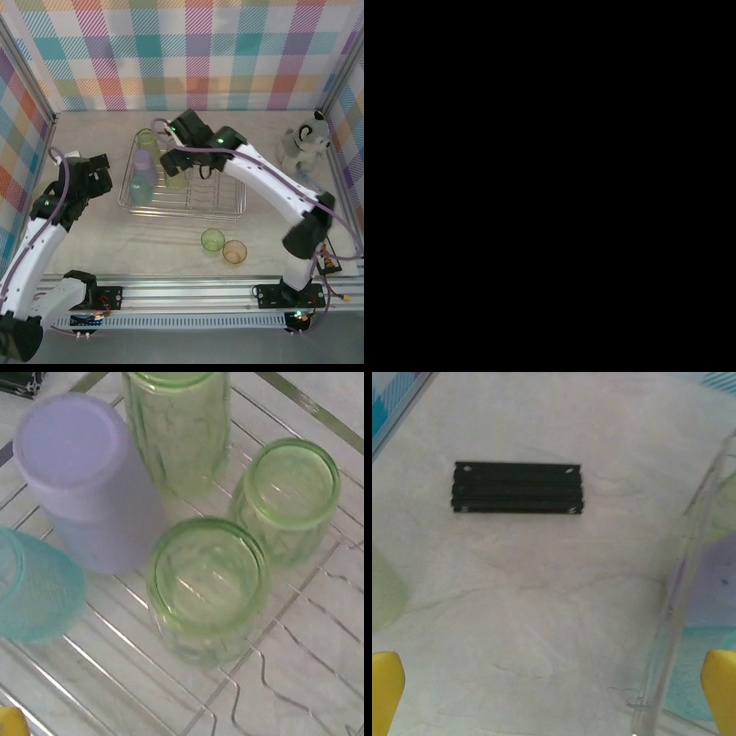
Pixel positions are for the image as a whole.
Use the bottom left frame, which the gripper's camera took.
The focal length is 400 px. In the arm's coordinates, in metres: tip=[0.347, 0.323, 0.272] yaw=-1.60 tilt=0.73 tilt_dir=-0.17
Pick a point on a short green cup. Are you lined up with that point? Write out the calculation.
Short green cup: pixel (208, 580)
Where the gripper would land, going straight down: (191, 697)
Offset right in the image ≈ 0.001 m
Offset up in the image ≈ 0.058 m
Image right, in the arm's axes = (cos(yaw), sin(yaw)) = (cos(-1.60), sin(-1.60)) = (-0.029, -1.000)
Image up, in the arm's axes = (-sin(yaw), cos(yaw)) = (1.000, -0.029)
Move = offset right × image right + offset up × image up = 0.001 × (-0.029, -1.000) + 0.058 × (1.000, -0.029) = (0.058, -0.003) m
Goal = tip + move = (0.347, 0.323) + (0.058, -0.003) = (0.405, 0.320) m
Distance to move = √(0.058² + (-0.003)²) = 0.058 m
Lined up (within 0.02 m)? 0.058 ≥ 0.02, so no
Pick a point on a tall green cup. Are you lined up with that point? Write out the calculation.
Tall green cup: pixel (174, 402)
Where the gripper would land, going straight down: (191, 697)
Offset right in the image ≈ -0.018 m
Offset up in the image ≈ 0.162 m
Image right, in the arm's axes = (cos(yaw), sin(yaw)) = (cos(-1.60), sin(-1.60)) = (-0.029, -1.000)
Image up, in the arm's axes = (-sin(yaw), cos(yaw)) = (1.000, -0.029)
Move = offset right × image right + offset up × image up = -0.018 × (-0.029, -1.000) + 0.162 × (1.000, -0.029) = (0.163, 0.013) m
Goal = tip + move = (0.347, 0.323) + (0.163, 0.013) = (0.510, 0.336) m
Distance to move = √(0.163² + 0.013²) = 0.164 m
Lined up (within 0.02 m)? 0.164 ≥ 0.02, so no
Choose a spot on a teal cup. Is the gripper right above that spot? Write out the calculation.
Teal cup: pixel (4, 584)
Where the gripper would land, going straight down: (191, 697)
Offset right in the image ≈ -0.112 m
Offset up in the image ≈ 0.066 m
Image right, in the arm's axes = (cos(yaw), sin(yaw)) = (cos(-1.60), sin(-1.60)) = (-0.029, -1.000)
Image up, in the arm's axes = (-sin(yaw), cos(yaw)) = (1.000, -0.029)
Move = offset right × image right + offset up × image up = -0.112 × (-0.029, -1.000) + 0.066 × (1.000, -0.029) = (0.069, 0.110) m
Goal = tip + move = (0.347, 0.323) + (0.069, 0.110) = (0.416, 0.433) m
Distance to move = √(0.069² + 0.110²) = 0.130 m
Lined up (within 0.02 m)? 0.130 ≥ 0.02, so no
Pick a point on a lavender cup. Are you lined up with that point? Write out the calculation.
Lavender cup: pixel (86, 473)
Where the gripper would land, going straight down: (191, 697)
Offset right in the image ≈ -0.061 m
Offset up in the image ≈ 0.116 m
Image right, in the arm's axes = (cos(yaw), sin(yaw)) = (cos(-1.60), sin(-1.60)) = (-0.029, -1.000)
Image up, in the arm's axes = (-sin(yaw), cos(yaw)) = (1.000, -0.029)
Move = offset right × image right + offset up × image up = -0.061 × (-0.029, -1.000) + 0.116 × (1.000, -0.029) = (0.118, 0.058) m
Goal = tip + move = (0.347, 0.323) + (0.118, 0.058) = (0.465, 0.381) m
Distance to move = √(0.118² + 0.058²) = 0.131 m
Lined up (within 0.02 m)? 0.131 ≥ 0.02, so no
